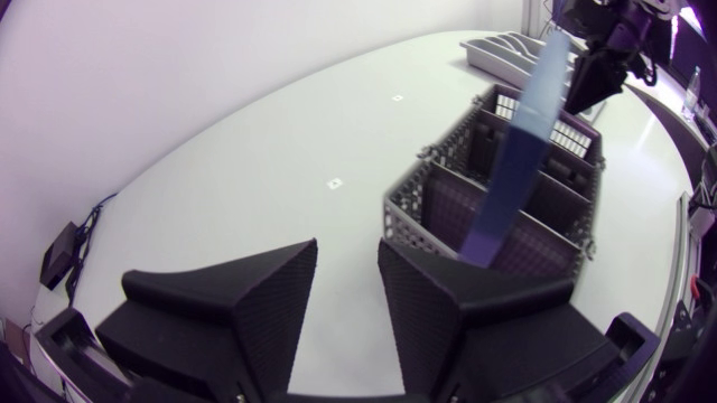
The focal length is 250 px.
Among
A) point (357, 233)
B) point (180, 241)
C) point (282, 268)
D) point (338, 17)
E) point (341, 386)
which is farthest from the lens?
point (338, 17)

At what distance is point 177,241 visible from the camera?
0.331 meters

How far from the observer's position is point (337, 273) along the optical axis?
26.2 cm

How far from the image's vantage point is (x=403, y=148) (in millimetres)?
372

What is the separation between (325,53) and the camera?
2.021 feet

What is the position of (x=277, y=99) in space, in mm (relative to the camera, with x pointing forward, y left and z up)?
(558, 166, 197)

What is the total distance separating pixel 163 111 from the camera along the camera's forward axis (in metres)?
0.465

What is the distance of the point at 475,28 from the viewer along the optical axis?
84.3cm

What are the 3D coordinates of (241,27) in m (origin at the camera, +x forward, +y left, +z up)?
(0.462, 0.242, 0.353)

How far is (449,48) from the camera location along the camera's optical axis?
2.025 ft

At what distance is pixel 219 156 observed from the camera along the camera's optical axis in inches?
17.90

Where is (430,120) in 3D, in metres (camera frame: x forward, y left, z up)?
(0.407, -0.141, 0.106)

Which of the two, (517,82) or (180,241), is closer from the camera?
(180,241)

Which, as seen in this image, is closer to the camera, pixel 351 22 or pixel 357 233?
pixel 357 233

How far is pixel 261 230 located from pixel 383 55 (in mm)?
559

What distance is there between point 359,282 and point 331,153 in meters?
0.209

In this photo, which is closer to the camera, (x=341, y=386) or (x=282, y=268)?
(x=282, y=268)

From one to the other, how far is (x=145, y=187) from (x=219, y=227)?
0.308 m

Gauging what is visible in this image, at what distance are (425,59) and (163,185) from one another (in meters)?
0.687

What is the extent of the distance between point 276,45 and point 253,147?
281 mm

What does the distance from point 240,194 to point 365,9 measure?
58.7cm

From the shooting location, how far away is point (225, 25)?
438 millimetres

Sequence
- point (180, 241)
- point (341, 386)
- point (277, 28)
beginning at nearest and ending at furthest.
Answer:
point (341, 386), point (180, 241), point (277, 28)
